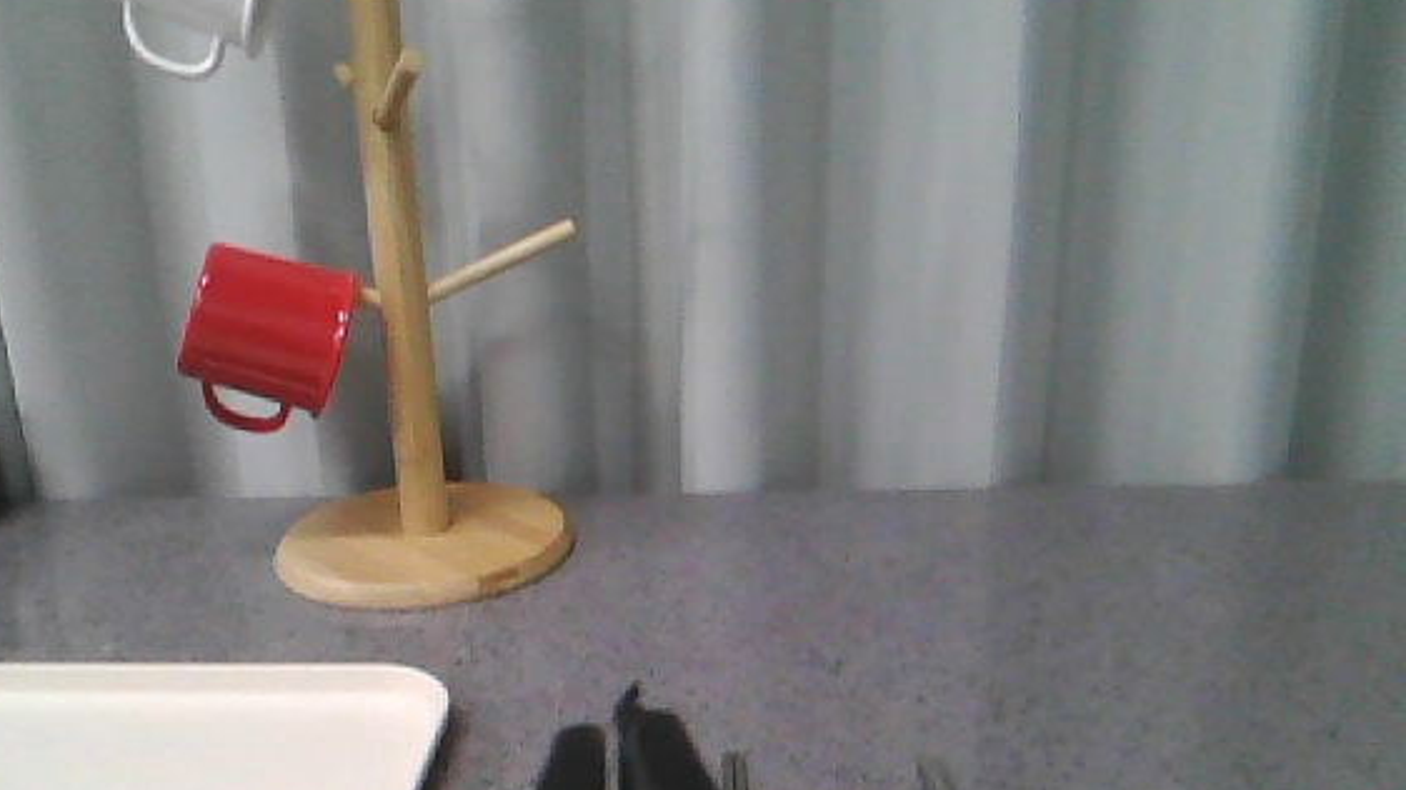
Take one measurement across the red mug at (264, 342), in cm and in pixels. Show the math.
True size ≈ 6.8 cm
Edge pixels: (186, 323), (341, 362)
Size in the image = √((341 − 186)² + (362 − 323)²) = 160 px
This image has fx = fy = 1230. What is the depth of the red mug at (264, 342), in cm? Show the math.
Depth = focal length × true size ÷ size in the image = 1230 × 6.8 ÷ 160 = 52.3 cm
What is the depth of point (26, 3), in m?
0.647
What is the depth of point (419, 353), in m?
0.598
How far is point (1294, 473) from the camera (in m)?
0.700
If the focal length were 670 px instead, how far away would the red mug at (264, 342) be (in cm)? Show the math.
Depth = focal length × true size ÷ size in the image = 670 × 6.8 ÷ 160 = 28.5 cm
